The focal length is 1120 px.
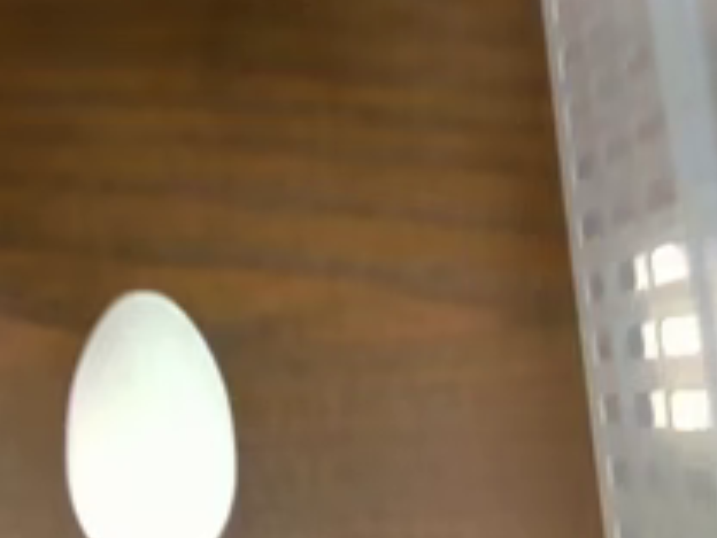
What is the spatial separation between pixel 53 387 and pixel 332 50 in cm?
10.7

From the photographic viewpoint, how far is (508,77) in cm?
28.8

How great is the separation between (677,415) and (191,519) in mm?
107

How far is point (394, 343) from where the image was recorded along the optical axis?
27.4cm

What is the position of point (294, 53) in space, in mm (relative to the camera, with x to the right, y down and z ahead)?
(-17, -54, 278)

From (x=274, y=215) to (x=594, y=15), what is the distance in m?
0.09

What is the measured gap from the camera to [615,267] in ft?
0.85

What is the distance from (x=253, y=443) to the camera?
26.5 cm

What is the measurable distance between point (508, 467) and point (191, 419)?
7.6 cm

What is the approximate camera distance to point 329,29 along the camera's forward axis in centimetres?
28.1

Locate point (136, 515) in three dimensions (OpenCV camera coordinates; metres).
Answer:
(-0.050, 0.054, 0.252)

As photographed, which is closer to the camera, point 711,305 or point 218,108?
point 711,305

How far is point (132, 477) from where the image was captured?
0.828 feet

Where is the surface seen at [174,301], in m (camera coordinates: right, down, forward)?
(-0.044, 0.008, 0.265)

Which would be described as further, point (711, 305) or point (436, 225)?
point (436, 225)

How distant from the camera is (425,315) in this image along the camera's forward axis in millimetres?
276

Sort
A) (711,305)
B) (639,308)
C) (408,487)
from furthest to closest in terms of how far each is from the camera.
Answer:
1. (408,487)
2. (639,308)
3. (711,305)

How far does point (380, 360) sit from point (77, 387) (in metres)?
0.07

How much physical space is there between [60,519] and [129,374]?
0.117ft

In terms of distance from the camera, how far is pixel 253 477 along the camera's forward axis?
10.39 inches

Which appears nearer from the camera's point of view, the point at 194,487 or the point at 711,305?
the point at 711,305

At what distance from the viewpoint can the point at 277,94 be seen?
0.28 meters

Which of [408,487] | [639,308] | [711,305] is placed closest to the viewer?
[711,305]
